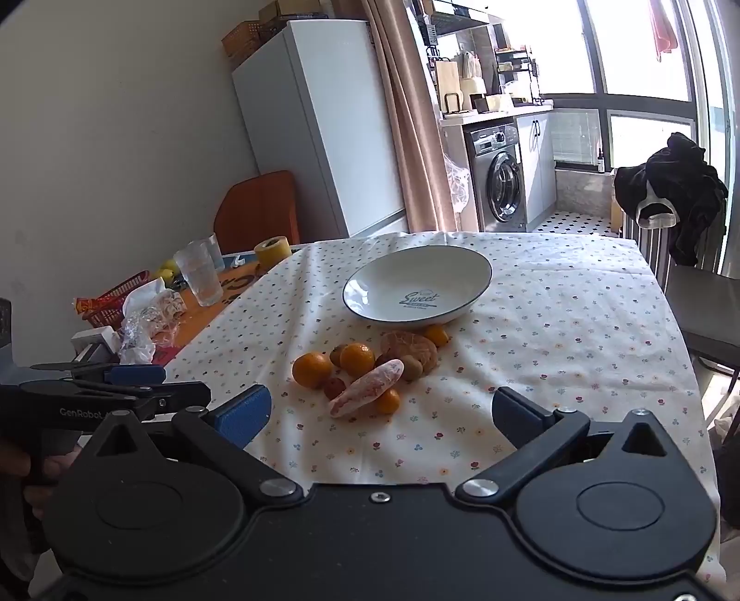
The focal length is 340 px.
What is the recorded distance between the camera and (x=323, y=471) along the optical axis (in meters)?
0.281

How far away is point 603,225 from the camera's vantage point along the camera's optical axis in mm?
2204

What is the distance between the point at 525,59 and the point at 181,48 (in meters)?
2.444

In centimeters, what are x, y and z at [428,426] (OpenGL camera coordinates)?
(4.5, -11.1, -30.3)

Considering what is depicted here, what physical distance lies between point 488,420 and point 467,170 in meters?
1.579

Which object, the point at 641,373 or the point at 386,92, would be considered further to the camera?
the point at 386,92

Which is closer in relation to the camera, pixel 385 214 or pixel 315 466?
pixel 315 466

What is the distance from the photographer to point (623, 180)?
96.3 centimetres

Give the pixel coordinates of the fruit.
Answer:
(370, 364)

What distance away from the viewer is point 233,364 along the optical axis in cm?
45.7

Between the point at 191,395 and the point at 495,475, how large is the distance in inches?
7.79

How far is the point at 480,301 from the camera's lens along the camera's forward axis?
0.452 meters

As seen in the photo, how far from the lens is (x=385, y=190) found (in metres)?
1.348

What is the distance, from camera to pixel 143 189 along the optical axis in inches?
44.41

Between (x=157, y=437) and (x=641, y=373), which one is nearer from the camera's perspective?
(x=157, y=437)

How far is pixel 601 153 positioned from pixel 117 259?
3.181 meters

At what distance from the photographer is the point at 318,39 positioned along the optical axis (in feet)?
3.102

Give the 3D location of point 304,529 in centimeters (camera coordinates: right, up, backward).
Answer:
(-1.2, -3.6, -4.6)
